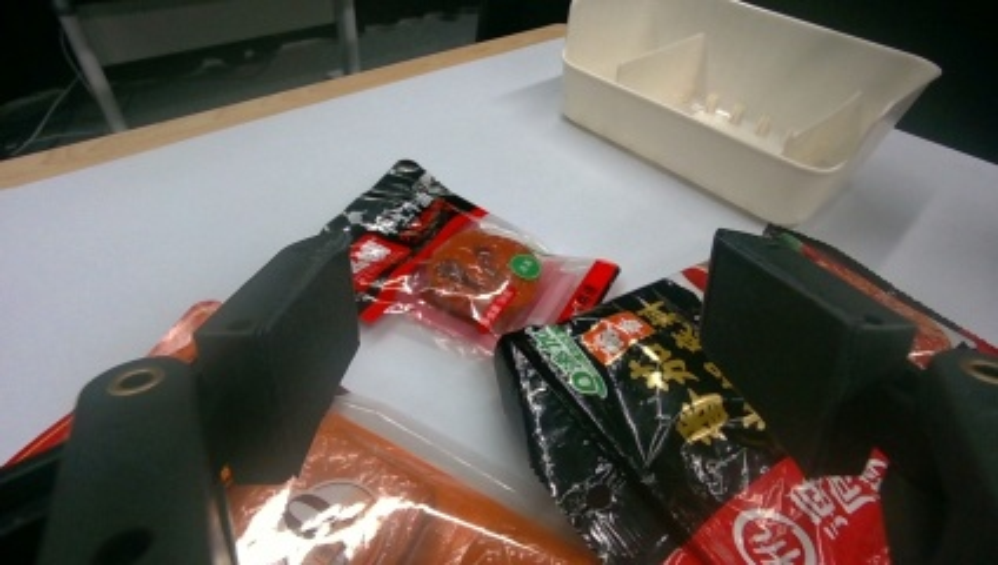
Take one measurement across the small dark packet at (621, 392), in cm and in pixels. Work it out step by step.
Physical size: about 9.4 cm
Opposite edges: (582, 317), (693, 529)
Apparent size = sqrt((693 - 582)^2 + (529 - 317)^2) = 239 px
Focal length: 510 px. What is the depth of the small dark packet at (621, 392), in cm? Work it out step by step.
Distance from the camera = focal length * physical size / apparent size = 510 * 9.4 / 239 = 20.1 cm
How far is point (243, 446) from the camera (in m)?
0.074
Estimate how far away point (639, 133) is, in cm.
38.5
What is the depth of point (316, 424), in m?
0.086
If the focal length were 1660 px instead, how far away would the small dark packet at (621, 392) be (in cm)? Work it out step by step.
Distance from the camera = focal length * physical size / apparent size = 1660 * 9.4 / 239 = 65.3 cm
